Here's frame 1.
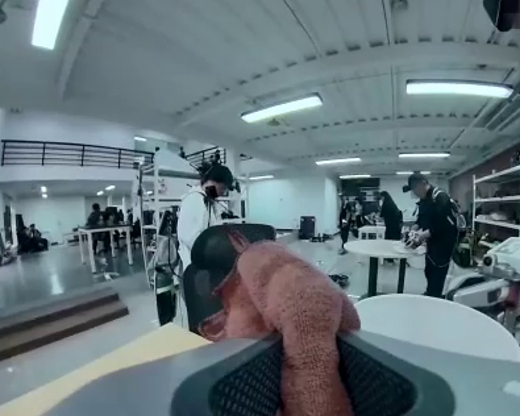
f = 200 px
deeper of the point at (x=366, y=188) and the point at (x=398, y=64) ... The point at (x=366, y=188)
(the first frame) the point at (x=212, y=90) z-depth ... 8.8 feet
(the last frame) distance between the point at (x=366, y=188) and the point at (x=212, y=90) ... 13.5 feet
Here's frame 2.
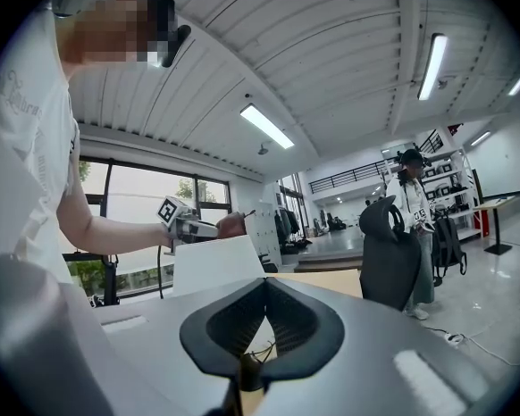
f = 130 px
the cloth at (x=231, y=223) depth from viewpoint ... 1.1 feet
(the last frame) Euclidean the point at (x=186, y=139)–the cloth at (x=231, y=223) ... 8.2 feet
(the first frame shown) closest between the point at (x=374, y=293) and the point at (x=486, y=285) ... The point at (x=486, y=285)
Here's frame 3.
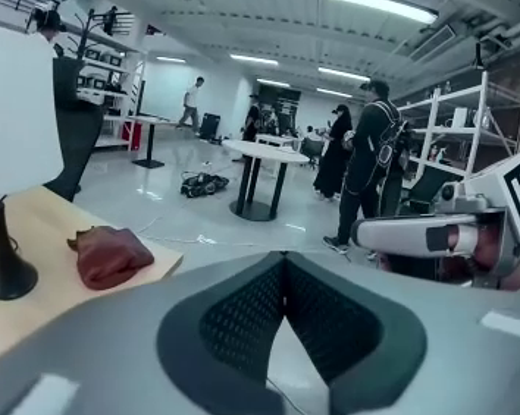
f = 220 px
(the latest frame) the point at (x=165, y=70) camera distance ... 14.7 feet
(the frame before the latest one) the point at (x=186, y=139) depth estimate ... 6.9 feet
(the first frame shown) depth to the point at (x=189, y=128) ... 12.1 feet
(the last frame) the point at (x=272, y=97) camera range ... 15.2 feet
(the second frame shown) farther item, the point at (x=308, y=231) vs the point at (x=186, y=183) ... The point at (x=308, y=231)
